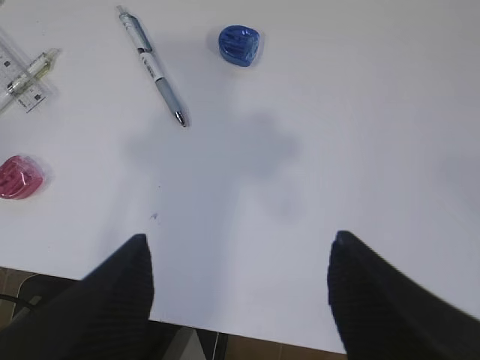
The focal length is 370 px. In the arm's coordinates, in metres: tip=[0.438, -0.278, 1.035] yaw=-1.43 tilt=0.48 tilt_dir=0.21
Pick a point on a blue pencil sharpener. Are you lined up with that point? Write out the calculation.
Blue pencil sharpener: pixel (238, 40)
Going straight down, the gripper lands at: (242, 202)
Error right in the image ≈ -0.003 m
Error up in the image ≈ 0.166 m
Image right, in the arm's axes = (cos(yaw), sin(yaw)) = (cos(-1.43), sin(-1.43)) = (0.140, -0.990)
Image up, in the arm's axes = (-sin(yaw), cos(yaw)) = (0.990, 0.140)
Move = error right × image right + error up × image up = -0.003 × (0.140, -0.990) + 0.166 × (0.990, 0.140) = (0.164, 0.026) m
Target = tip + move = (0.438, -0.278) + (0.164, 0.026) = (0.602, -0.252) m
Distance to move = √(0.164² + 0.026²) = 0.166 m
Lined up (within 0.02 m)? 0.166 ≥ 0.02, so no
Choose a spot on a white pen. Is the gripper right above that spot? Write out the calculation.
White pen: pixel (130, 22)
Going straight down, the gripper lands at: (242, 202)
Error right in the image ≈ -0.116 m
Error up in the image ≈ 0.189 m
Image right, in the arm's axes = (cos(yaw), sin(yaw)) = (cos(-1.43), sin(-1.43)) = (0.140, -0.990)
Image up, in the arm's axes = (-sin(yaw), cos(yaw)) = (0.990, 0.140)
Move = error right × image right + error up × image up = -0.116 × (0.140, -0.990) + 0.189 × (0.990, 0.140) = (0.171, 0.141) m
Target = tip + move = (0.438, -0.278) + (0.171, 0.141) = (0.609, -0.137) m
Distance to move = √(0.171² + 0.141²) = 0.222 m
Lined up (within 0.02 m)? 0.222 ≥ 0.02, so no
